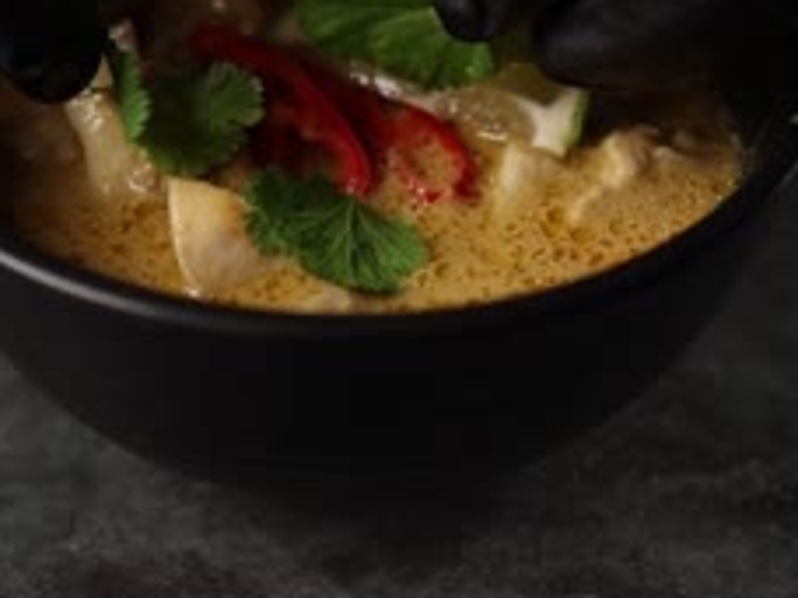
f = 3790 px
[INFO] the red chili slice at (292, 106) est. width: 14mm
